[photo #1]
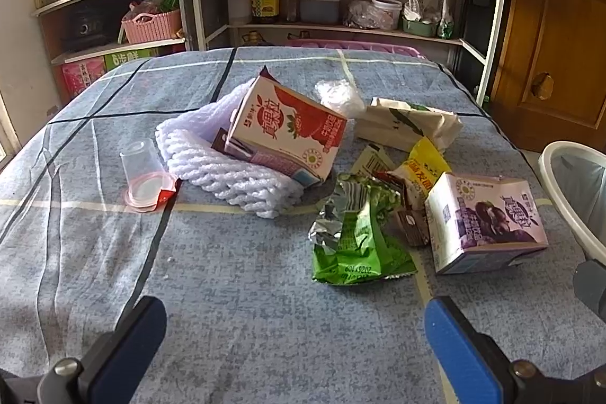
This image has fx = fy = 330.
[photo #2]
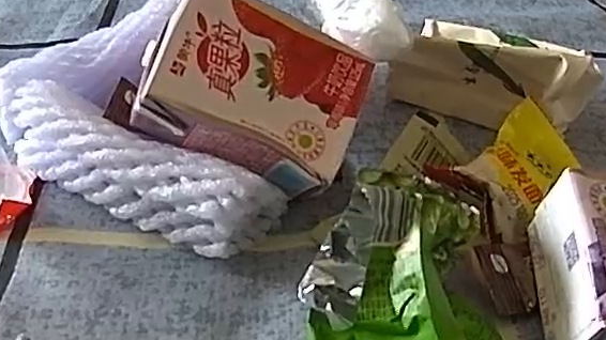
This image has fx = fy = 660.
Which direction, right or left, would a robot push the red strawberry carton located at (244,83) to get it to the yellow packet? right
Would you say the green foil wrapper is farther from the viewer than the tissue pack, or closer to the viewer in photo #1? closer
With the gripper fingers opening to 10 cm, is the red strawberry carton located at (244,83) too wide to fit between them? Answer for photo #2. no
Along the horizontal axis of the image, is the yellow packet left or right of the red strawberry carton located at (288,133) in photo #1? right
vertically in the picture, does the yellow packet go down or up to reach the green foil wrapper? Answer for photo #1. down
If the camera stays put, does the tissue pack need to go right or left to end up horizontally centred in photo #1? left
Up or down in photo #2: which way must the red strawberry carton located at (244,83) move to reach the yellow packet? down
